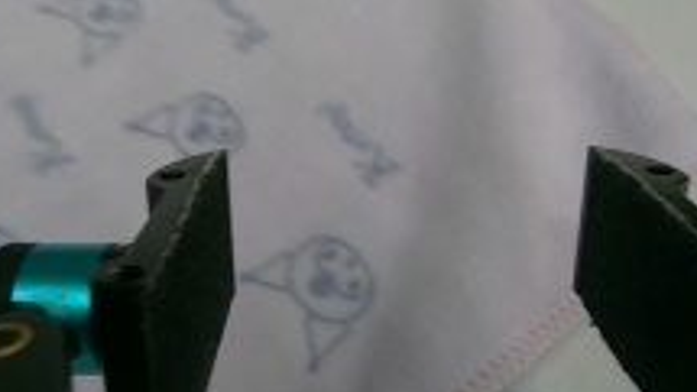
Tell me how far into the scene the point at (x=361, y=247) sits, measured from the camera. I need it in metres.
0.161 metres, roughly.
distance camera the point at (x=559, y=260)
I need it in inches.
6.3 inches or so.
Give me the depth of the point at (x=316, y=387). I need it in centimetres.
Maybe 14.6 centimetres.
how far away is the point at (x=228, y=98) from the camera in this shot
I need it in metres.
Maybe 0.181 metres.
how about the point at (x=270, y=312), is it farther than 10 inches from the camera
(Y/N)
N
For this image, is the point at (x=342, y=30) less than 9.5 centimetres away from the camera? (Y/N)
N
